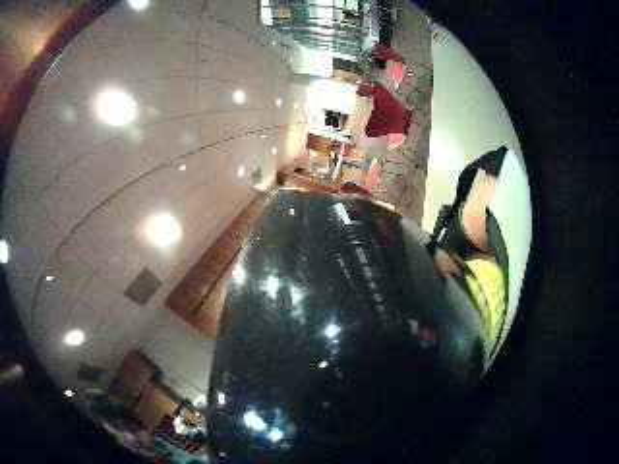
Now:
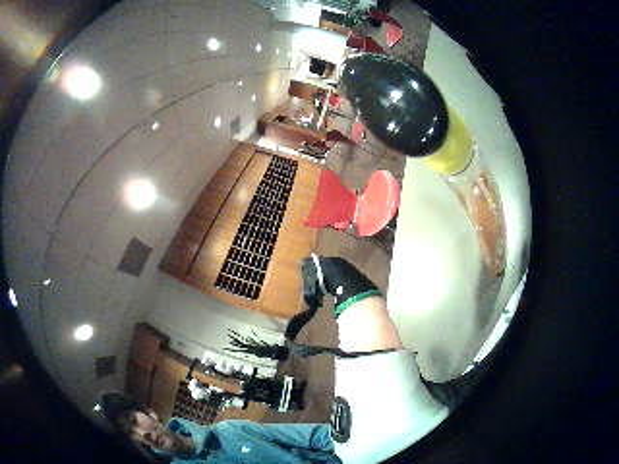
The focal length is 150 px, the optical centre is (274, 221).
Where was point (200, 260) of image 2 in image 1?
[209, 302]
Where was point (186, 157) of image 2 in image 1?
[208, 201]
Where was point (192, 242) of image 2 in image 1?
[203, 284]
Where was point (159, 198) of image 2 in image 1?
[177, 236]
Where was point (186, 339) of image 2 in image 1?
[180, 377]
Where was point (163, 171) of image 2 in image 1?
[184, 211]
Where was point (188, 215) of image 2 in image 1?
[203, 257]
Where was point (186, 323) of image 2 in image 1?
[183, 362]
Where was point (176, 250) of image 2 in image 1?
[186, 289]
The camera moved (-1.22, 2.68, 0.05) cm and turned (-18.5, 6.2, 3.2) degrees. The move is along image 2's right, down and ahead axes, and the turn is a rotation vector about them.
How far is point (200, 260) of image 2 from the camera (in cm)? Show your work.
In image 1: (209, 302)
Lens distortion: too large to triangulate
Depth by eye ≈ 276.6 cm
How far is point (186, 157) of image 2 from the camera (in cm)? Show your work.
In image 1: (208, 201)
Lens distortion: too large to triangulate
Depth by eye ≈ 241.4 cm
